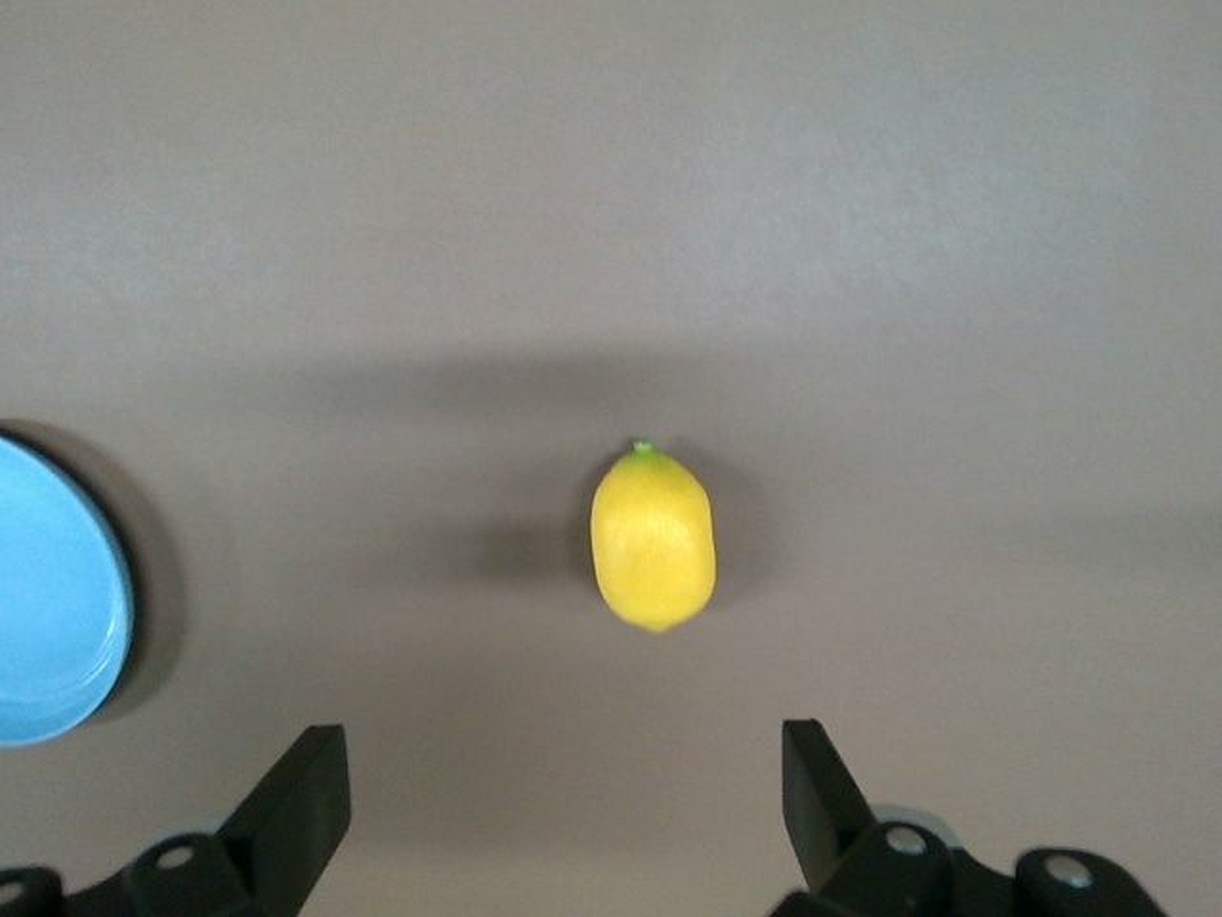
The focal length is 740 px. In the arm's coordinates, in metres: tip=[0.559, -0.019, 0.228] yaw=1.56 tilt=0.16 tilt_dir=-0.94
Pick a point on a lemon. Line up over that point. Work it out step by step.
Lemon: pixel (653, 537)
Going straight down, the gripper lands at: (638, 510)
Gap right in the image ~ 0.007 m
Gap up in the image ~ -0.012 m
Image right, in the arm's axes = (cos(yaw), sin(yaw)) = (cos(1.56), sin(1.56)) = (0.011, 1.000)
Image up, in the arm's axes = (-sin(yaw), cos(yaw)) = (-1.000, 0.011)
Move = gap right * image right + gap up * image up = 0.007 * (0.011, 1.000) + (-0.012) * (-1.000, 0.011) = (0.012, 0.007) m
New position = tip + move = (0.559, -0.019) + (0.012, 0.007) = (0.571, -0.012) m
Length of the move = sqrt(0.012**2 + 0.007**2) = 0.014 m
Already lined up (within 0.02 m)? 0.014 < 0.02, so yes
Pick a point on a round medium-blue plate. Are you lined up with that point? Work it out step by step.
Round medium-blue plate: pixel (52, 616)
Going straight down, the gripper lands at: (638, 510)
Gap right in the image ~ -0.355 m
Gap up in the image ~ -0.087 m
Image right, in the arm's axes = (cos(yaw), sin(yaw)) = (cos(1.56), sin(1.56)) = (0.011, 1.000)
Image up, in the arm's axes = (-sin(yaw), cos(yaw)) = (-1.000, 0.011)
Move = gap right * image right + gap up * image up = -0.355 * (0.011, 1.000) + (-0.087) * (-1.000, 0.011) = (0.083, -0.356) m
New position = tip + move = (0.559, -0.019) + (0.083, -0.356) = (0.642, -0.375) m
Length of the move = sqrt(0.083**2 + (-0.356)**2) = 0.366 m
Lined up (within 0.02 m)? 0.366 >= 0.02, so no
